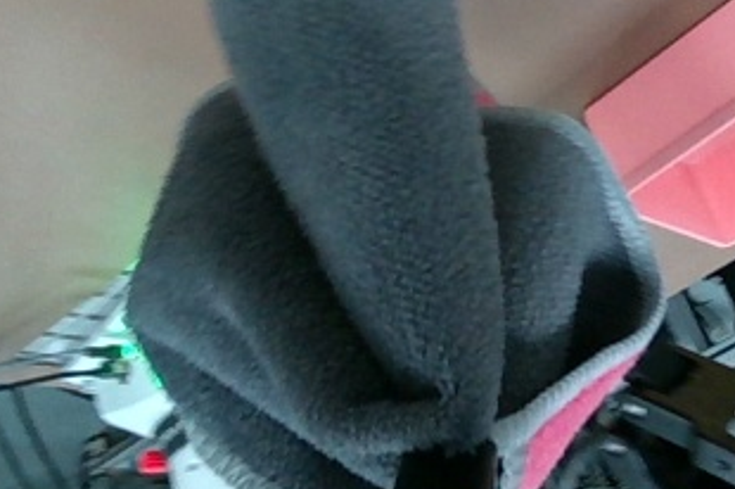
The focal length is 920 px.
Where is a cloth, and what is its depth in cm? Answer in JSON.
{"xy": [390, 267], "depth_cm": 15.7}
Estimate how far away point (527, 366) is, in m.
0.183
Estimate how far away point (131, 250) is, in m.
0.816
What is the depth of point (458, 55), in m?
0.164
